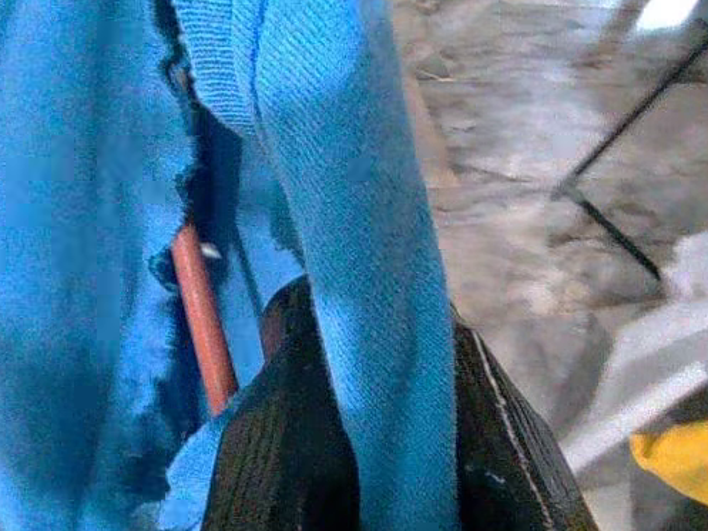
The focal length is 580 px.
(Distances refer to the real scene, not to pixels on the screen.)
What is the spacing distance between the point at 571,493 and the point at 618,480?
0.982 m

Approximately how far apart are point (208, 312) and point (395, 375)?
0.059 m

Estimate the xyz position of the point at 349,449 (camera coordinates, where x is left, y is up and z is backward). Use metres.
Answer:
(0.001, -0.020, -0.061)

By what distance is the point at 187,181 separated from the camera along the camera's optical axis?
113mm

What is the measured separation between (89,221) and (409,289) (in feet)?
0.271

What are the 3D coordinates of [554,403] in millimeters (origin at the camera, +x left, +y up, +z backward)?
(-321, -222, -934)

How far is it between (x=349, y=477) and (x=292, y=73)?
44mm

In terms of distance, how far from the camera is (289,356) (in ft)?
0.229

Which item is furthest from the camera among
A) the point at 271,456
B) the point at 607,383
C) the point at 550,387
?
the point at 550,387

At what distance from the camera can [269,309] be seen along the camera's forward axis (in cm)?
10.1

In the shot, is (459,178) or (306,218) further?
(459,178)

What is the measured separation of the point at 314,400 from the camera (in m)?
0.064

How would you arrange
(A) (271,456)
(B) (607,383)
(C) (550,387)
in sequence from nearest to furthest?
1. (A) (271,456)
2. (B) (607,383)
3. (C) (550,387)

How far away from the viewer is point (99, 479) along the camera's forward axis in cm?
11.9

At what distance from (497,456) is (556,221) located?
1.143 metres

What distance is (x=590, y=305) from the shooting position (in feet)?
3.433

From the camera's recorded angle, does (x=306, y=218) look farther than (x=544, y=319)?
No

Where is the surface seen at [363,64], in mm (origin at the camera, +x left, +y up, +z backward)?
(-1, 21, -62)

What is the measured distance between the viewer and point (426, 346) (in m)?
0.062

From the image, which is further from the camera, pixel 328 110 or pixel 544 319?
pixel 544 319

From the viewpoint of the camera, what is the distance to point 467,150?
1.185m

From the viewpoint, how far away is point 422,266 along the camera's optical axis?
6.4 centimetres
